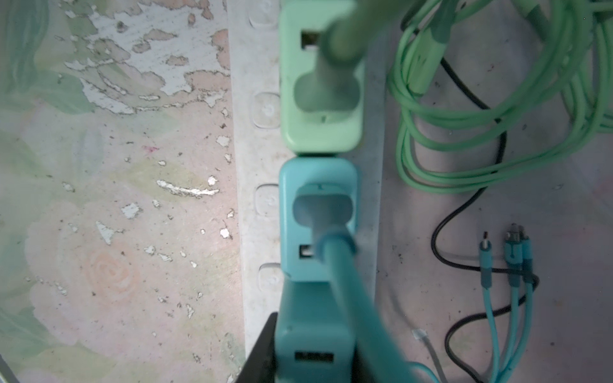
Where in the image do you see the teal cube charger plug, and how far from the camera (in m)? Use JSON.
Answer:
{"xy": [311, 334], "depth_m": 0.069}

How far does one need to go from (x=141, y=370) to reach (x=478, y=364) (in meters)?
0.265

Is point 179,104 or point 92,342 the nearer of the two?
point 179,104

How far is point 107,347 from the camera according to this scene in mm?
163

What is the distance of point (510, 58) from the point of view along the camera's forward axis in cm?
13.2

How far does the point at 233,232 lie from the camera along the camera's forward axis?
149 millimetres

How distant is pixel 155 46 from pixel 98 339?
0.652ft

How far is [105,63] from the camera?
0.130 metres

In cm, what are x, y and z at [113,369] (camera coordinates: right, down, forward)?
(-15.4, 12.2, 16.6)

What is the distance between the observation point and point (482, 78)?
0.134 metres

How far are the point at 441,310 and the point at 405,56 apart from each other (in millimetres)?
162

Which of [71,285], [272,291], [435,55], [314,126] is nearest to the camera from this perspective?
[314,126]

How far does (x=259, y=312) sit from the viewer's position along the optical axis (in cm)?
12.5

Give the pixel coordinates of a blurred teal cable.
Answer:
[351, 298]

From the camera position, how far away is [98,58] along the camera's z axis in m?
0.129

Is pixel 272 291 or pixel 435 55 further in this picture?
pixel 272 291

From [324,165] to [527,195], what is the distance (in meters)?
0.165

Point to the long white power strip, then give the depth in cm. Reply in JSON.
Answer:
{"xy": [255, 159], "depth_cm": 11.1}

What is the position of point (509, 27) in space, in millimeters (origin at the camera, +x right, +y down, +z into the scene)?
(118, -97, 129)

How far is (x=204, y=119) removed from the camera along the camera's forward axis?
136 mm
